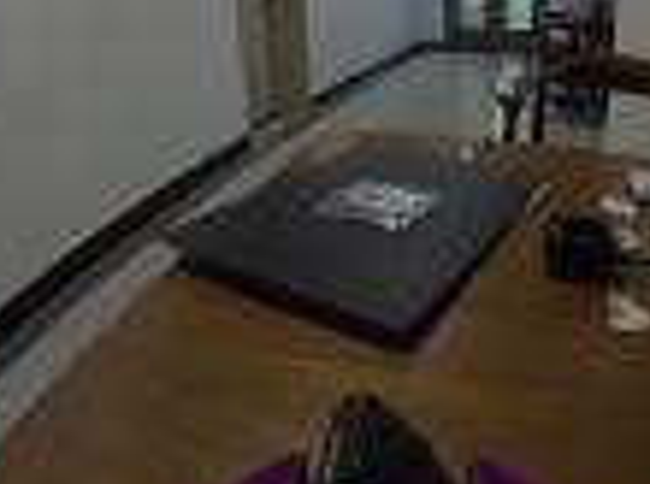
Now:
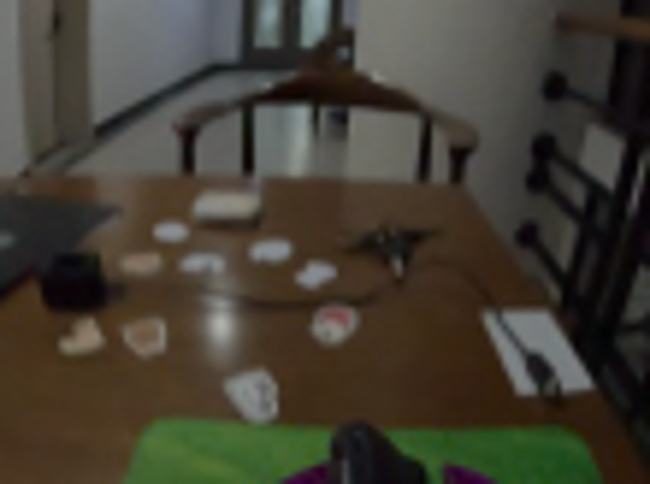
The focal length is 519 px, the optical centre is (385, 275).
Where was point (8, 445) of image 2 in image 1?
[633, 440]
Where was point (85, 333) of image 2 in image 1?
[627, 309]
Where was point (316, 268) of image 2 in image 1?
out of view
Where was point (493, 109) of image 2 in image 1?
out of view
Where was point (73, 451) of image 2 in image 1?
out of view
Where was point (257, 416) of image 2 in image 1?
out of view
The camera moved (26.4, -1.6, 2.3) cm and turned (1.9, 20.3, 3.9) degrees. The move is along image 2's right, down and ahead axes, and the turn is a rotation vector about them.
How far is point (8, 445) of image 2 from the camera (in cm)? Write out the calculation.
Match in image 1: (633, 440)
Lens distortion: too large to triangulate
Depth by eye ≈ 23.0 cm
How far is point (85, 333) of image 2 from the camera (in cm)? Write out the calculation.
Match in image 1: (627, 309)
Lens distortion: too large to triangulate
Depth by eye ≈ 33.5 cm
